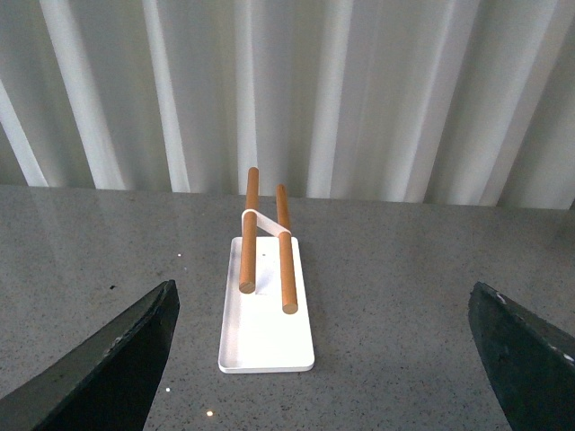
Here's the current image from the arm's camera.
Is pixel <407, 35> or is pixel <377, 302> the farther one from the camera? Pixel <407, 35>
Is pixel <33, 200> or is pixel <279, 296> the farther one from the camera? Pixel <33, 200>
Is pixel <375, 305> or is pixel <195, 95> the farther one from the camera? Pixel <195, 95>
From where this photo was taken, how far away is pixel <382, 163>, in inches? 28.9 inches
